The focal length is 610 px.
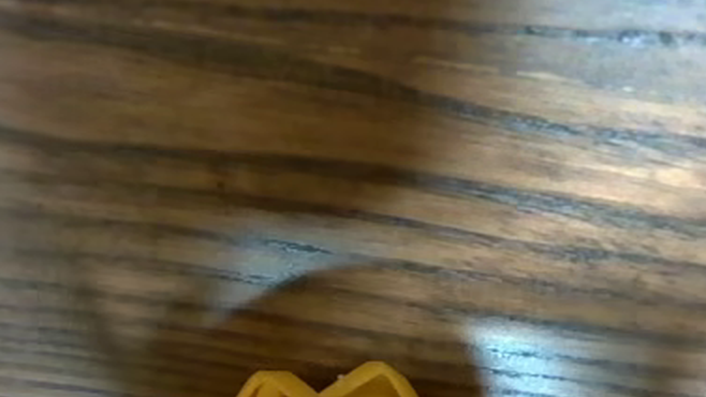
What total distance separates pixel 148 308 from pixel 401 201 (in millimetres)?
38

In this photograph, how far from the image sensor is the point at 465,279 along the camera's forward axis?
77 mm

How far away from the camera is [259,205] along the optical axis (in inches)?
2.98

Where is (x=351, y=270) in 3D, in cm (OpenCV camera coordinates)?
(0.0, 0.9, 7.8)

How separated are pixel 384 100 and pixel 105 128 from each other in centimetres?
3.3

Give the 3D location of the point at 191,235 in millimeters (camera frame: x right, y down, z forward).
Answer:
(-20, 5, 78)

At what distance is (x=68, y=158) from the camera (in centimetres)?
7.5

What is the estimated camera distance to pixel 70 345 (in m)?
0.088

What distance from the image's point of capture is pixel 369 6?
65mm

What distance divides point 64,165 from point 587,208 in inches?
2.48

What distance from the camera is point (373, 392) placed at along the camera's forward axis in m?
0.082

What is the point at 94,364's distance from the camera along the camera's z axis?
8.9cm

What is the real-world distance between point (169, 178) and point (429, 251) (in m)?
0.033

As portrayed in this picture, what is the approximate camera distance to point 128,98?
0.236 ft

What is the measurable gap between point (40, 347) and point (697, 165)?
90 millimetres

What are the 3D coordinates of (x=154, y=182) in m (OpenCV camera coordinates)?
(-0.024, -0.002, 0.076)

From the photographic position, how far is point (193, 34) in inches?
2.68

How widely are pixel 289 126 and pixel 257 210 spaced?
12mm
